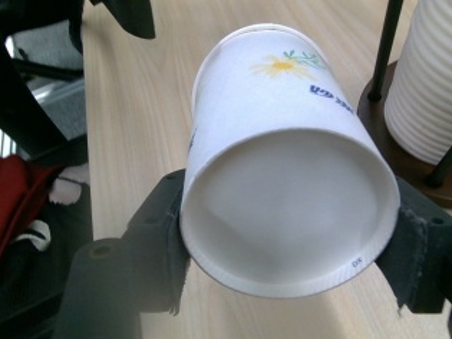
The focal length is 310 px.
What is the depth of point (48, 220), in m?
0.28
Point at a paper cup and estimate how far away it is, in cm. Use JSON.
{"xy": [290, 203], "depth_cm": 6.6}
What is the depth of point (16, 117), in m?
0.42
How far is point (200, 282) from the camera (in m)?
0.18
